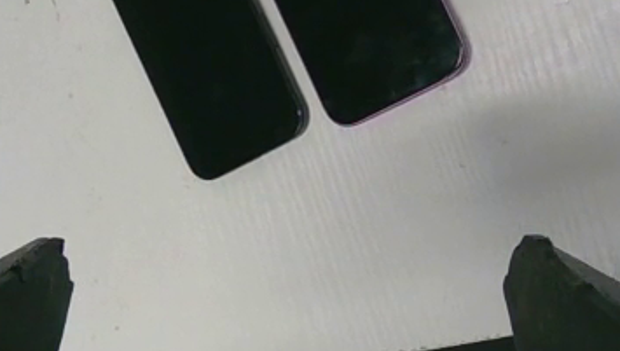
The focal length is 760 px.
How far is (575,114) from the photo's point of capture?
307 mm

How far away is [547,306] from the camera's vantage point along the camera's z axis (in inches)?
5.15

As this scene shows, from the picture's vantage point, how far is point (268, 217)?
374 millimetres

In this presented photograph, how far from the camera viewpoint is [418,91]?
12.86 inches

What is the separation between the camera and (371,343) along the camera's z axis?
360 mm

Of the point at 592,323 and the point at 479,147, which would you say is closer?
the point at 592,323

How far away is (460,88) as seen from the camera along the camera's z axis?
0.325m

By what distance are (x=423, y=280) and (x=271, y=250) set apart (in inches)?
3.07

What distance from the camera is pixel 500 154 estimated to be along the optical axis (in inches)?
12.67

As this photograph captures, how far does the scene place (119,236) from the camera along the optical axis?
0.415 m

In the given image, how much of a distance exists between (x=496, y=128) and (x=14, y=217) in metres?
0.289

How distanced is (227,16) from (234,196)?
3.51 inches

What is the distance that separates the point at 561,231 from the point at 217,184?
0.167m

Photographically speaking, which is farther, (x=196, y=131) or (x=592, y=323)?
(x=196, y=131)

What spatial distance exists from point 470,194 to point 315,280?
88 mm

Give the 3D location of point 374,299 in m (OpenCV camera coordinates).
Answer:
(0.030, 0.058, 0.356)

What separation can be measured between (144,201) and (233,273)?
64mm

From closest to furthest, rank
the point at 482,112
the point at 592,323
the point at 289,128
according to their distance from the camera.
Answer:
the point at 592,323 → the point at 482,112 → the point at 289,128

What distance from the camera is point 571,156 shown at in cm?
31.0

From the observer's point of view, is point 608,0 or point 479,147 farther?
point 479,147

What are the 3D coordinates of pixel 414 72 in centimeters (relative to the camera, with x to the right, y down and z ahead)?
(4.5, -4.5, 32.5)

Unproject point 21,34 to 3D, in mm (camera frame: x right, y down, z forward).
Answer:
(-165, -81, 425)

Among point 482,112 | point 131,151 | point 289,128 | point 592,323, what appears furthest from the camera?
point 131,151
